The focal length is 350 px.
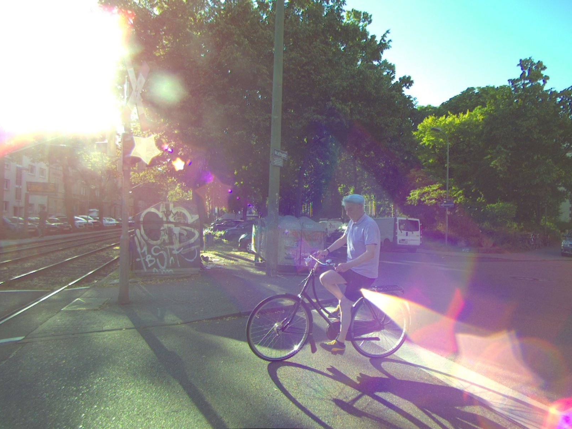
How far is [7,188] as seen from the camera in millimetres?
44939

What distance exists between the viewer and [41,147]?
92.8 ft

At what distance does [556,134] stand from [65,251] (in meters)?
36.0

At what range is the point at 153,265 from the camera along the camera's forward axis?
8.65 meters

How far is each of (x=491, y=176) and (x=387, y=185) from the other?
8.45 m

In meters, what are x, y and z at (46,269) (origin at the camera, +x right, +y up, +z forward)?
(-7.18, -1.58, 10.19)

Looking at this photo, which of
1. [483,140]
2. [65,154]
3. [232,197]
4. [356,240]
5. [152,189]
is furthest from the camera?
[152,189]

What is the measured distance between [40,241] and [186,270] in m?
14.2

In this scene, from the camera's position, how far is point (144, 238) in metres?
8.59

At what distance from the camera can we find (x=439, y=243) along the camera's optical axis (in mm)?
21862

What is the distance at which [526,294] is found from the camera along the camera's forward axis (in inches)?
309

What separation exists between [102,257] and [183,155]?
534cm

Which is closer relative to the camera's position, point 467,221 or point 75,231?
point 467,221

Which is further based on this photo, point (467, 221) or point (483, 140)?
point (483, 140)

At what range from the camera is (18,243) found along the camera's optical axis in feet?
52.9

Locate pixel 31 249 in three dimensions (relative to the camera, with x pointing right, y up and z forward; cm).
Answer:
(-1159, -154, 1546)

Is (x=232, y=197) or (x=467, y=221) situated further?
(x=232, y=197)

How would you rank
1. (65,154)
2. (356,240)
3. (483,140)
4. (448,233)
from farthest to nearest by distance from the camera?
(65,154) → (483,140) → (448,233) → (356,240)

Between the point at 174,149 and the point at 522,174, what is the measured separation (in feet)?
78.6

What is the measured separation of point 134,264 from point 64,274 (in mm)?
2945

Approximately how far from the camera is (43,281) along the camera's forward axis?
8698mm

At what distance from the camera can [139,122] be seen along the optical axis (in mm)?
6346

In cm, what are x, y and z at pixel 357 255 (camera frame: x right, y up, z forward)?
(78, -44, 393)
